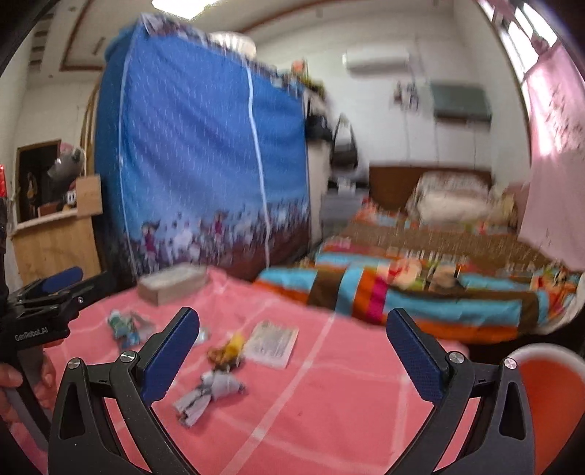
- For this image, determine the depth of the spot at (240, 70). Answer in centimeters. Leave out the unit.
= 101.8
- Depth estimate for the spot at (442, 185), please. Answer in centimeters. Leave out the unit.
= 154.5
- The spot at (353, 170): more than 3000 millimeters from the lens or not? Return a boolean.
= false
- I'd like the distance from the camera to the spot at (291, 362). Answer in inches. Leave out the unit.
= 8.6
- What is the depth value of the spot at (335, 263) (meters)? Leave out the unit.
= 0.788
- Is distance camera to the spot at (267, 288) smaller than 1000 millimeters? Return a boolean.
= true
